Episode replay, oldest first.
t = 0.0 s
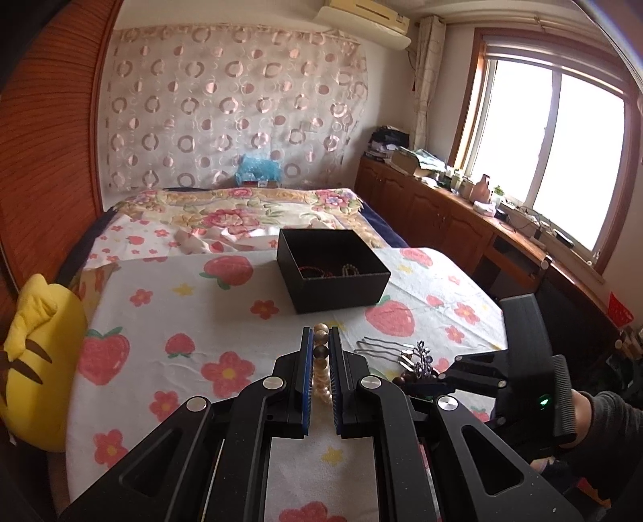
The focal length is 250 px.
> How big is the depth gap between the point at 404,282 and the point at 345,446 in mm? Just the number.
230
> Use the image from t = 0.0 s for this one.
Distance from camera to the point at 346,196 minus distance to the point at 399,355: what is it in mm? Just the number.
1198
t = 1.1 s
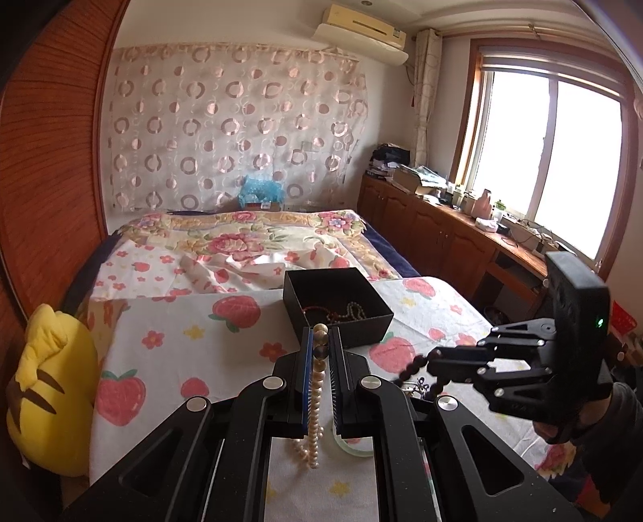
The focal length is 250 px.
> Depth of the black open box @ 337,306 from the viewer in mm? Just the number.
408
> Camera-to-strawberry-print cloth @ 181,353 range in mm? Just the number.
273
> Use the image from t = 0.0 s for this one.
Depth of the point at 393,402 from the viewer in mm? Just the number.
66
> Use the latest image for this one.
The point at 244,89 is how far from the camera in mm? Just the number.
1464
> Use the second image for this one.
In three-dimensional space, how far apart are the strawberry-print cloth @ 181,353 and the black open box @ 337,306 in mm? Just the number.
255
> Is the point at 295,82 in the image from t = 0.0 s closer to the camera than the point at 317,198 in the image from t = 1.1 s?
Yes.
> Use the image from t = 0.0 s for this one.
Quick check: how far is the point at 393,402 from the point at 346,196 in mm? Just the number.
1511
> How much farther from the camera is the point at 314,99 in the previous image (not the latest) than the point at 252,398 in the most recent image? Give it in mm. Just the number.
1621
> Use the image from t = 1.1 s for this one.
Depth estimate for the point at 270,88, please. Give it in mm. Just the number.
1529
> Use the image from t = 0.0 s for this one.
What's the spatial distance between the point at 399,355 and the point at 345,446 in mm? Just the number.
134
